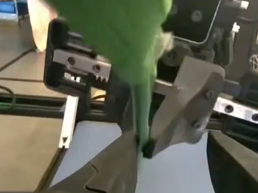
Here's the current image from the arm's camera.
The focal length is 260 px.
Relative to the gripper's current aim, how far over and up or down is the stem seen at (142, 118)? 0.5 in left, 0.4 in up
I want to know how far the stem seen at (142, 118) is from the camera. about 4.3 in
